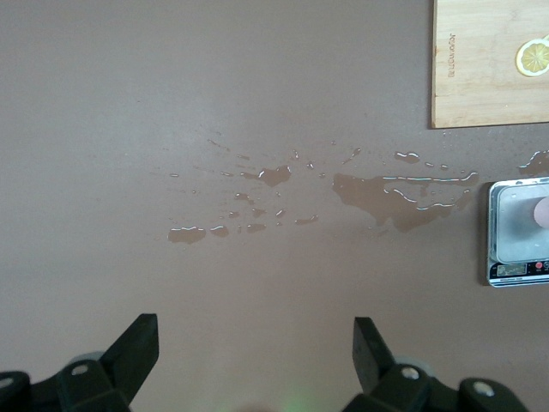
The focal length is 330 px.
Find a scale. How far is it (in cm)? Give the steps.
Location: (515, 233)
Endpoints: (517, 179), (517, 285)
Apparent size = 285 − 179 = 106 px
Actual size ≈ 20.4 cm
Distance = focal length × actual size / apparent size = 330 × 20.4 / 106 = 63.5 cm
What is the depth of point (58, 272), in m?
0.66
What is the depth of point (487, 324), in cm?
66.8
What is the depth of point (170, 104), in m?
0.60
